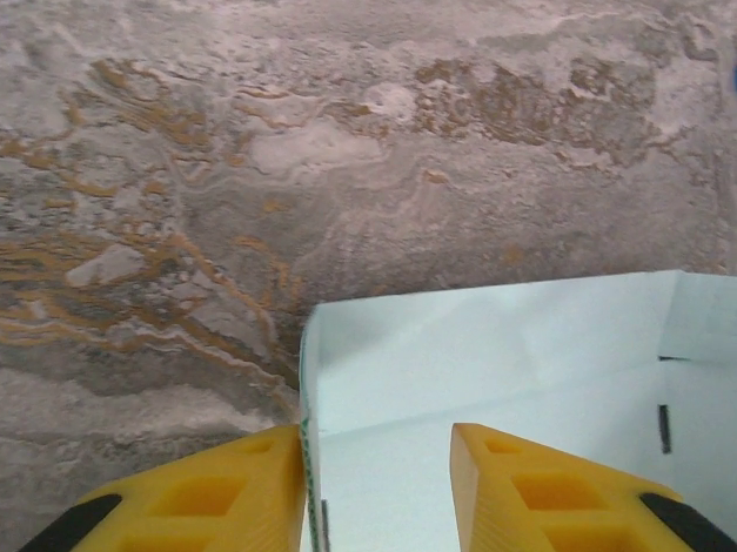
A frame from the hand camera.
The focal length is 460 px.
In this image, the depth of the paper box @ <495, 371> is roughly 6 in.
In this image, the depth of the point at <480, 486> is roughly 3 in.
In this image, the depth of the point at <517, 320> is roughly 6 in.
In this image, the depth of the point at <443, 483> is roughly 6 in.
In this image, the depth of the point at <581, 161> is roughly 7 in.
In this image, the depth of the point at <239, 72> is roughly 5 in.
